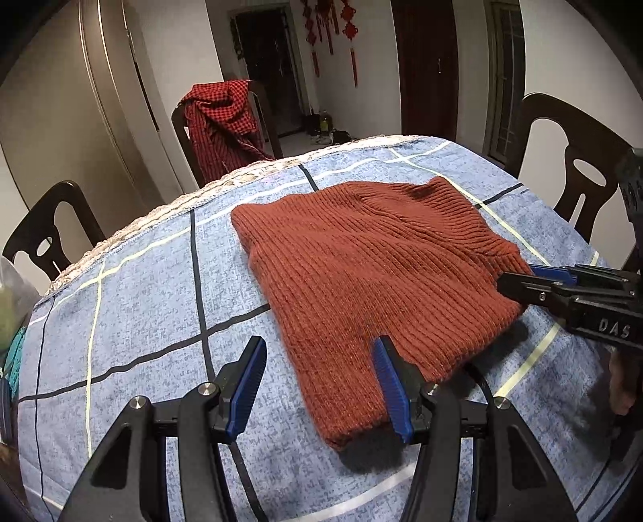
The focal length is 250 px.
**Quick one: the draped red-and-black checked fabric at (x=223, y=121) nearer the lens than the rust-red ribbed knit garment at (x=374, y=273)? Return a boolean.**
false

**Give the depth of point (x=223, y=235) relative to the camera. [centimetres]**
The depth is 24.8 centimetres.

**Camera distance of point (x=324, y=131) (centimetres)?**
About 246.7 centimetres from the camera.

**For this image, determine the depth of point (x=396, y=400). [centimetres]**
Point (x=396, y=400) sits about 7.6 centimetres away.

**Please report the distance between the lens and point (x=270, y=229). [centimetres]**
About 17.7 centimetres from the camera.

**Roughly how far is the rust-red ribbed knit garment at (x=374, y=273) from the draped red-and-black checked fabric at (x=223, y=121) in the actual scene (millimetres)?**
Approximately 867 millimetres.

